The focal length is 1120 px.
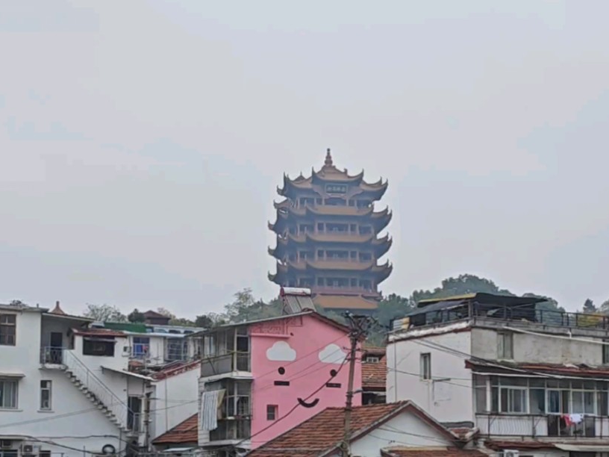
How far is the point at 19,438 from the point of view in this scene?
1742 inches

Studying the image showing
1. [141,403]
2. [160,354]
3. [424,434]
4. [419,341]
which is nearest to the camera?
[424,434]

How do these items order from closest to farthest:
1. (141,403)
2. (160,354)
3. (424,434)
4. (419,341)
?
1. (424,434)
2. (419,341)
3. (141,403)
4. (160,354)

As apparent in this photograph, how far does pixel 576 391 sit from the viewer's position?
38.8 meters

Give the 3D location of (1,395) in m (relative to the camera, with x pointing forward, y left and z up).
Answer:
(44.80, 12.18, -6.71)

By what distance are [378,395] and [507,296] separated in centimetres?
731

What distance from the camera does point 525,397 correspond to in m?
37.7

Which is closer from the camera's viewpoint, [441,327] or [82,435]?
[441,327]

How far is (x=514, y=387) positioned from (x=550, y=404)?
163 centimetres

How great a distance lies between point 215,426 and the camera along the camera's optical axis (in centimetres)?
4087

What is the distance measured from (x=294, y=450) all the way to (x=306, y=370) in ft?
28.8

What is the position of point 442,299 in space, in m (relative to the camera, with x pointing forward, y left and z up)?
(41.94, -5.19, -2.67)

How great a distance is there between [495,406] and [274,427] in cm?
843

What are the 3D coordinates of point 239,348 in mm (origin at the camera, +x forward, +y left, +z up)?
(41569, 2404, -4461)

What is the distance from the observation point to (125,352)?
48477mm

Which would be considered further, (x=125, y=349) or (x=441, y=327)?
(x=125, y=349)

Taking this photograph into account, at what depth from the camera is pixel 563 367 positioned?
127ft

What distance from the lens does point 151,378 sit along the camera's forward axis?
47834 mm

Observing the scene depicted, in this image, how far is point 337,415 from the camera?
34951 millimetres

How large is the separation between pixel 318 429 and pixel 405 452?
10.4ft

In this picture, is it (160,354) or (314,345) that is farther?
(160,354)

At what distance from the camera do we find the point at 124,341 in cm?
4885

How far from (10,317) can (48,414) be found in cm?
423
